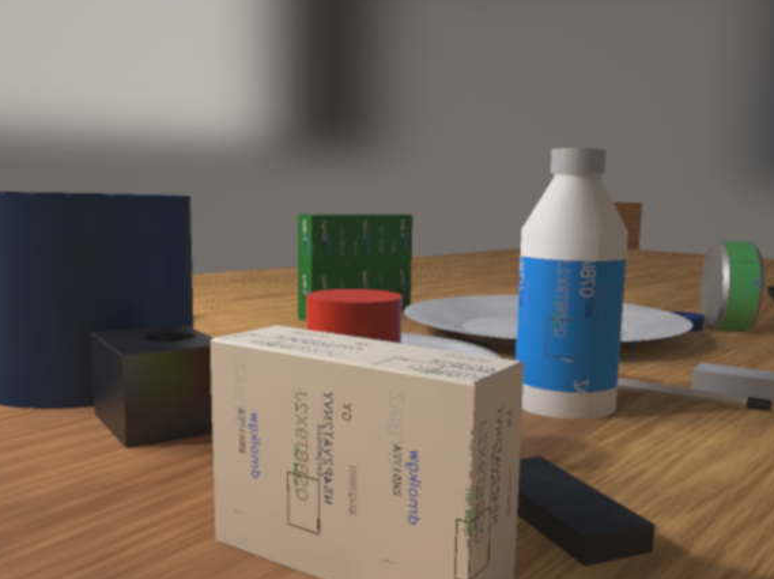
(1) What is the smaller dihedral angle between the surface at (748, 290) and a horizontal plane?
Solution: 88°
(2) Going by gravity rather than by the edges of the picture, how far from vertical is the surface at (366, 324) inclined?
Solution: 0°
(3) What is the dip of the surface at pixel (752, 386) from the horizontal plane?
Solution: 90°
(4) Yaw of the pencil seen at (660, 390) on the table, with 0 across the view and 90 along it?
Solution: 32°
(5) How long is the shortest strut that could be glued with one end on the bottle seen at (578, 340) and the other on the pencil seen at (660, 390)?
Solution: 0.8 inches
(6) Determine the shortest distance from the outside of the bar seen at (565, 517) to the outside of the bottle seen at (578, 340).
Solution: 3.7 inches
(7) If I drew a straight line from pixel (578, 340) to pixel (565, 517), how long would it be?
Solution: 6.3 inches
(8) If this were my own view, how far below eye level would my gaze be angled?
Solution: 7°
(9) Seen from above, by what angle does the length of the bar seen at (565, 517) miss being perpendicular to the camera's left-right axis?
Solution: 22°
